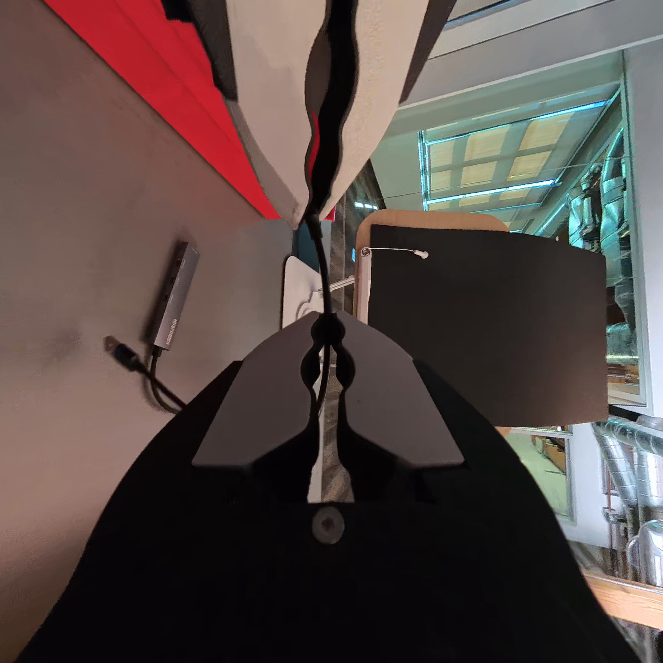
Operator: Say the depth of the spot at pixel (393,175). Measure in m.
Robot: Approximately 4.44 m.
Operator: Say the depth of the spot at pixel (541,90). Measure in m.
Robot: Approximately 2.64 m.
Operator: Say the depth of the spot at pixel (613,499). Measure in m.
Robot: Approximately 3.01 m.
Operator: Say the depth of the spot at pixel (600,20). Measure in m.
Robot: Approximately 2.22 m.
